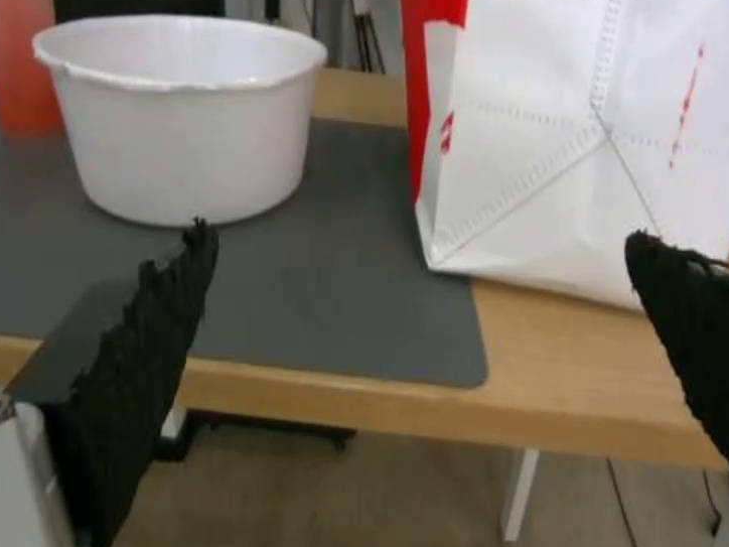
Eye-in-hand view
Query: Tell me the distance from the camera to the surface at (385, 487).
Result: 1.294 meters
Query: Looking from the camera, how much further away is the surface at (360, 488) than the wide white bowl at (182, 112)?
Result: 0.948 meters
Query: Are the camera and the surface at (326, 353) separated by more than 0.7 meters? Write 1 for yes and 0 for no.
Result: 0
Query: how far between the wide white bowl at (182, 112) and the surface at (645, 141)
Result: 0.307 meters
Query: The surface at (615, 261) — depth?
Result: 0.334 meters
